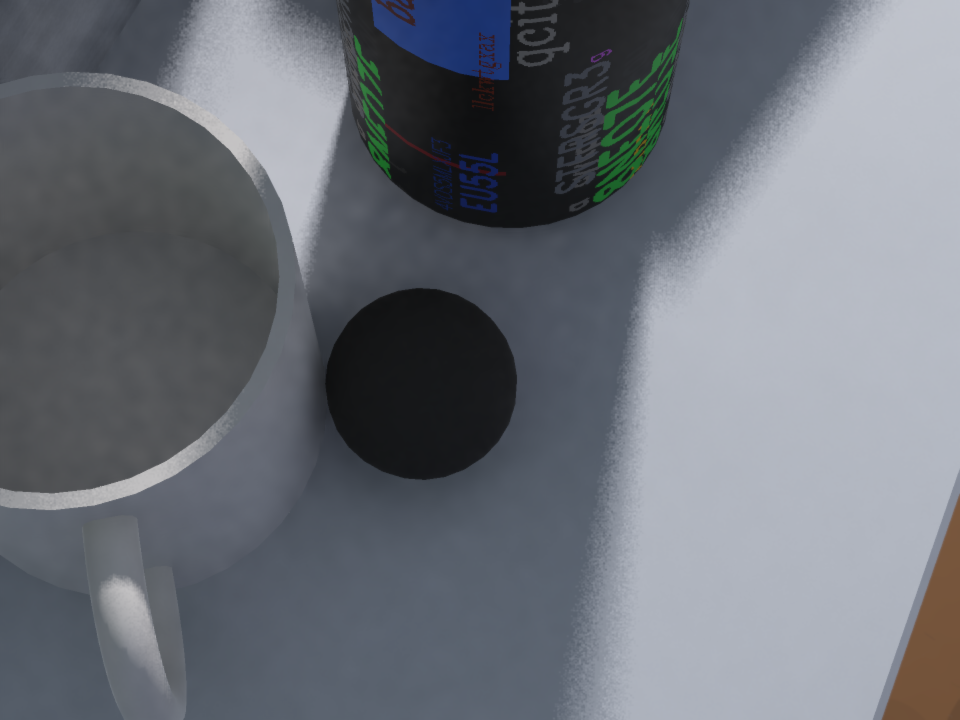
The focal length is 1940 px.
[request] Checking: how far is point (413, 74) from the ball @ (421, 383)?
[reply] Around 6.1 centimetres.
[request] I want to know how far the mug @ (144, 360) is from the camera.
[reply] Around 42.2 centimetres.
[request] How far does the ball @ (421, 383) lie from the point of view of this shot?
[reply] Around 38.3 centimetres.
[request] What's the z-distance of point (304, 307) from the camera?
[reply] Around 36.9 centimetres.
[request] Depth of point (413, 74) from the viewer?
[reply] Around 37.1 centimetres.
[request] Need depth of point (269, 115) from the camera.
[reply] Around 44.5 centimetres.
[request] Compared to point (128, 480), how much farther from the lens is point (299, 448)?
[reply] Around 5.6 centimetres.
